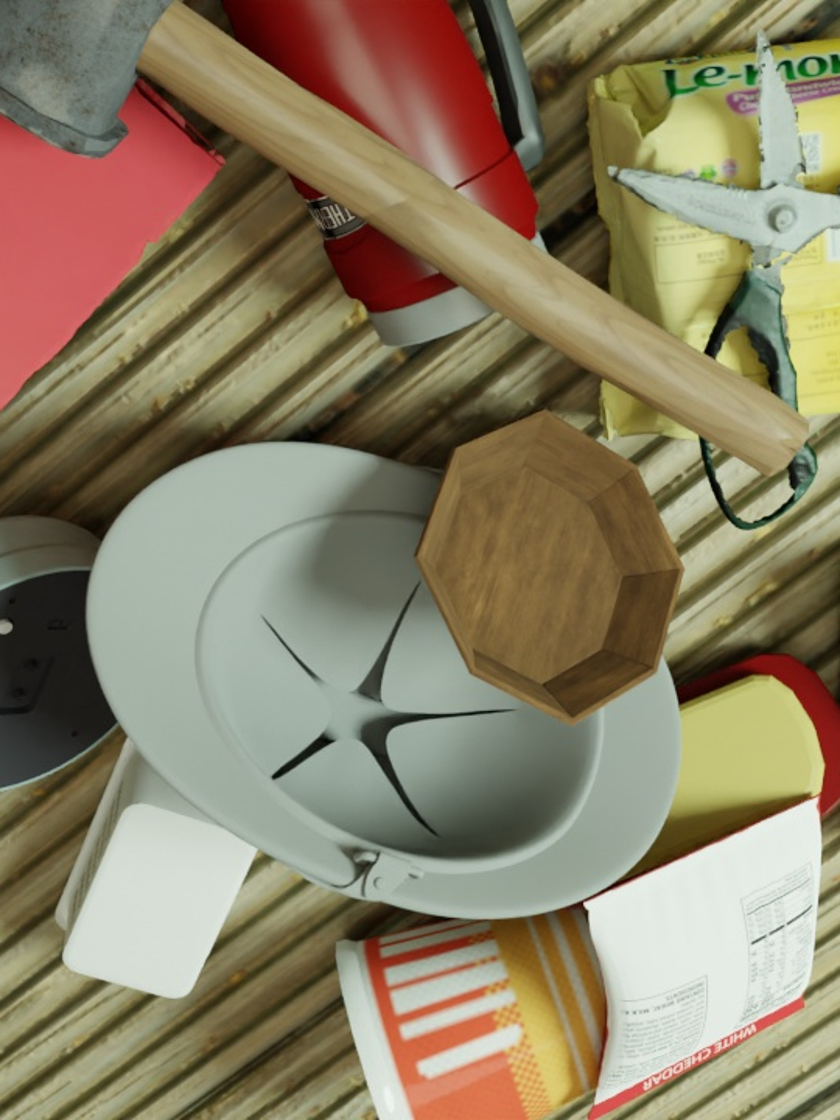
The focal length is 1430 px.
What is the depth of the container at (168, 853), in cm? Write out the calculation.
Endpoints: (154, 769), (72, 972)
Real span: about 10.7 cm
Span in the image = sqrt((154 - 72)^2 + (972 - 769)^2) = 219 px
Distance from the camera = focal length * real span / span in the image = 1430 * 10.7 / 219 = 69.9 cm
